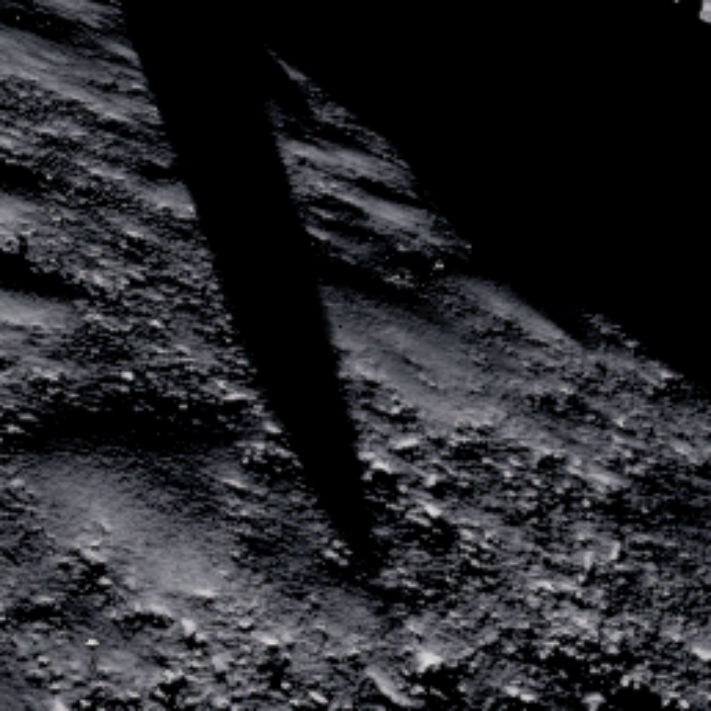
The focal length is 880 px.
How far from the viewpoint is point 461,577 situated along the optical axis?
13.4ft

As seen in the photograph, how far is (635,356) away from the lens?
7.13 metres

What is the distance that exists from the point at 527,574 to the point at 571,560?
351 millimetres

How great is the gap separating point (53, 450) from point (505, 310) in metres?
4.08

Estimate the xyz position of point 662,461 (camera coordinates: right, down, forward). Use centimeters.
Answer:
(177, 57, 590)

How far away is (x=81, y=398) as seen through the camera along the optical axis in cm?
376

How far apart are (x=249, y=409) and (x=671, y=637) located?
2101 mm

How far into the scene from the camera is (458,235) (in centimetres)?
764

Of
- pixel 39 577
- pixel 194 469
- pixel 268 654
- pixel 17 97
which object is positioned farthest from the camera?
pixel 17 97

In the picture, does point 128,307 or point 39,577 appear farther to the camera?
point 128,307

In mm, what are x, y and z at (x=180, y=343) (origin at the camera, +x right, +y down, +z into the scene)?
(-907, -76, 4454)

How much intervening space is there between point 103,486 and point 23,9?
5.95 m

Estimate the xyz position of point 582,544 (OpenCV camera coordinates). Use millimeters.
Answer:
(1042, 863, 4744)

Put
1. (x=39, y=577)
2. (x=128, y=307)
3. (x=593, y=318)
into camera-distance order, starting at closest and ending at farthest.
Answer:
(x=39, y=577), (x=128, y=307), (x=593, y=318)

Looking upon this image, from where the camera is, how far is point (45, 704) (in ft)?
8.73

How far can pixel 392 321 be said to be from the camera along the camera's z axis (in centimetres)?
578

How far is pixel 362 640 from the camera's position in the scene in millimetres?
3508

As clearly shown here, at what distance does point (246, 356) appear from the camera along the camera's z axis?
4644mm

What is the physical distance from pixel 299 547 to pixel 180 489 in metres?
0.53

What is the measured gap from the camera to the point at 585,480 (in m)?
5.27

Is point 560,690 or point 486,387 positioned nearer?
point 560,690

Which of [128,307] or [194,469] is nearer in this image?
[194,469]

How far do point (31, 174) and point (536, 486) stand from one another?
11.1ft
